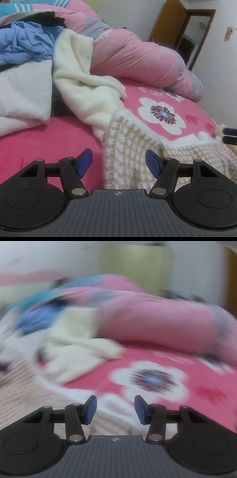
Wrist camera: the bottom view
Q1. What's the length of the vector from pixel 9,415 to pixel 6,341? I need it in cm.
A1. Approximately 38.0 centimetres.

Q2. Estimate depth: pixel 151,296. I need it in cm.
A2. Somewhere near 57.8 centimetres.

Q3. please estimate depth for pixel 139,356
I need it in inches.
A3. Roughly 20.4 inches from the viewpoint.

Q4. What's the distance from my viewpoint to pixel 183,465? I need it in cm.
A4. Roughly 3.5 centimetres.

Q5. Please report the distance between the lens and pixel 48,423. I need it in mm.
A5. About 63 millimetres from the camera.

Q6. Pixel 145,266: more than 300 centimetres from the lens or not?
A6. Nope.

